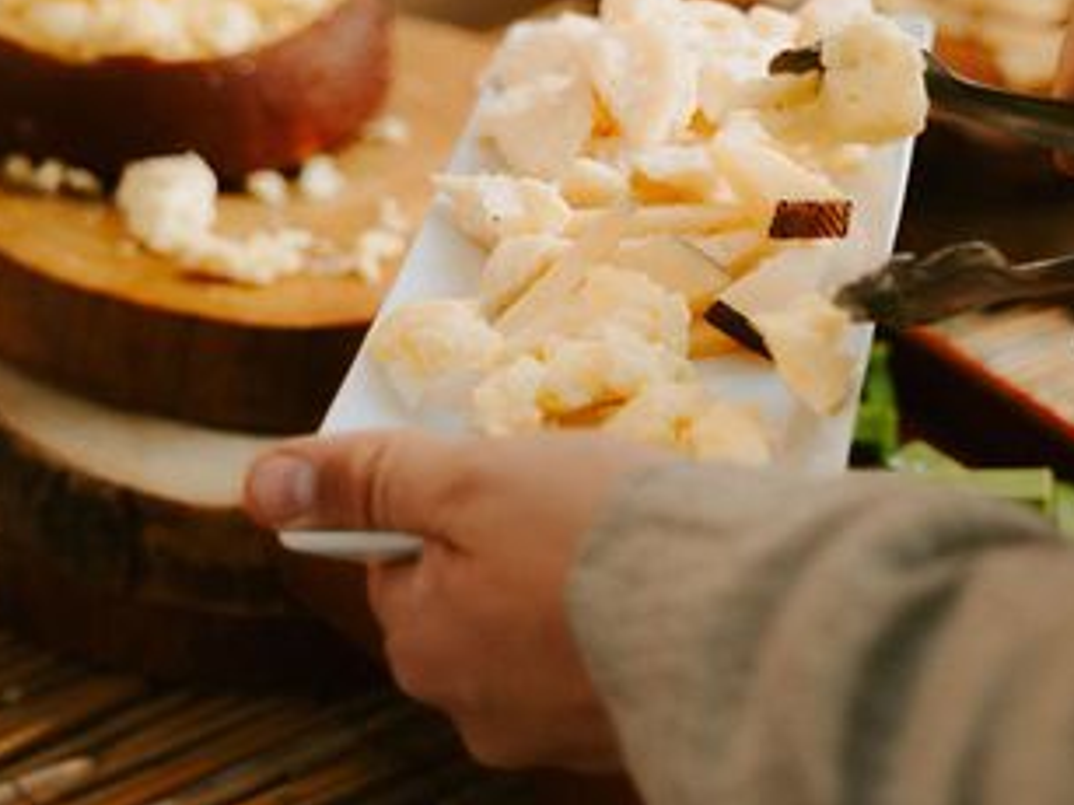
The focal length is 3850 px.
The white rectangular plate is approximately 16 cm in width.
Comparing how far the white rectangular plate and the cheese in wooden bowl at x=162, y=36 are from the camera, the farther is the cheese in wooden bowl.
In the real scene, the cheese in wooden bowl at x=162, y=36 and the wooden bowl at x=166, y=92 are separated by 2 cm, point to point.
The wooden bowl at x=166, y=92 sits 126 cm from the camera.
